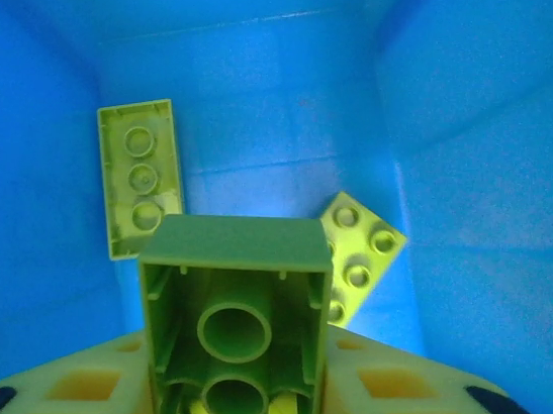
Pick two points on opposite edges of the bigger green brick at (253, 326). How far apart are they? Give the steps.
Physical size ≈ 3.0 cm
Edges: (147, 326), (326, 326)
Apparent size = 326 - 147 = 179 px
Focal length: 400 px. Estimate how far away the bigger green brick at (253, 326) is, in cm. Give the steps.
Depth = focal length × physical size / apparent size = 400 × 3.0 / 179 = 6.7 cm
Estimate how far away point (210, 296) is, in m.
0.072
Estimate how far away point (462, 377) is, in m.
0.065
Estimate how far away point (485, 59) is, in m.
0.107
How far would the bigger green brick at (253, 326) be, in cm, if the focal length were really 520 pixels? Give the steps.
Depth = focal length × physical size / apparent size = 520 × 3.0 / 179 = 8.7 cm
